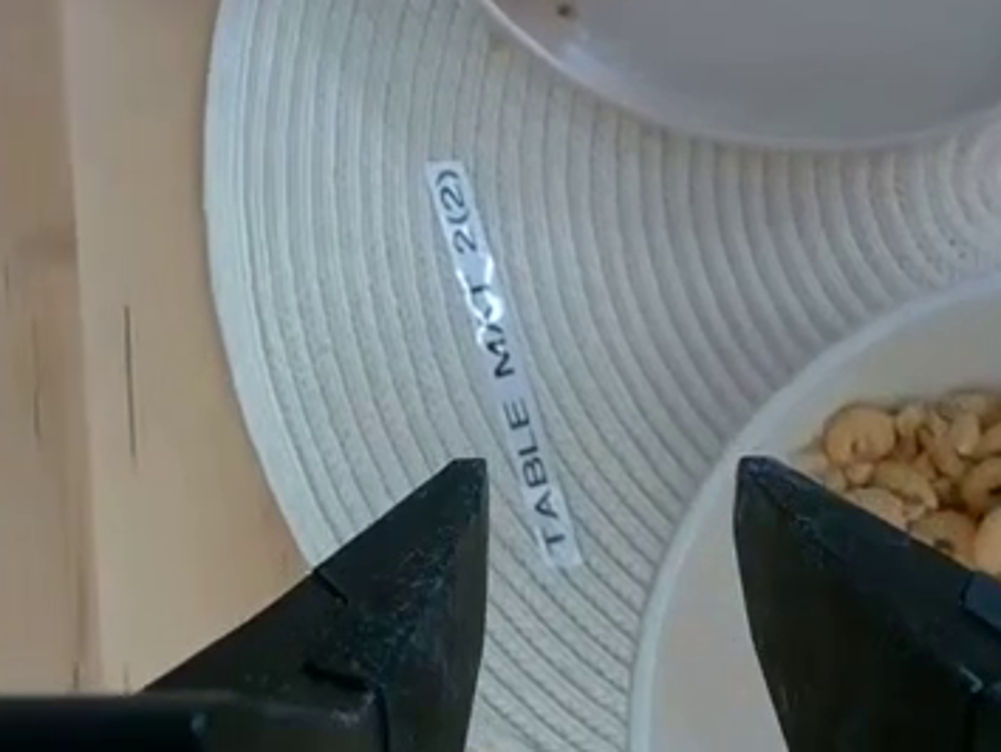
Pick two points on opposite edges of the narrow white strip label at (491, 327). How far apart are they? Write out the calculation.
True size ≈ 9.9 cm
Edges: (440, 161), (566, 569)
Size in pixels = √((566 − 440)² + (569 − 161)²) = 427 px
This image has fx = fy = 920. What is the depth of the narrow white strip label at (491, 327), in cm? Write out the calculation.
Distance = focal length × true size ÷ size in pixels = 920 × 9.9 ÷ 427 = 21.3 cm
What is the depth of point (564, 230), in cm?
21.1
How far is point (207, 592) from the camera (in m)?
0.219
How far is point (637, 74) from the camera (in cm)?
20.8
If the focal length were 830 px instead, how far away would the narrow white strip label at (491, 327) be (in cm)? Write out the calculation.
Distance = focal length × true size ÷ size in pixels = 830 × 9.9 ÷ 427 = 19.2 cm
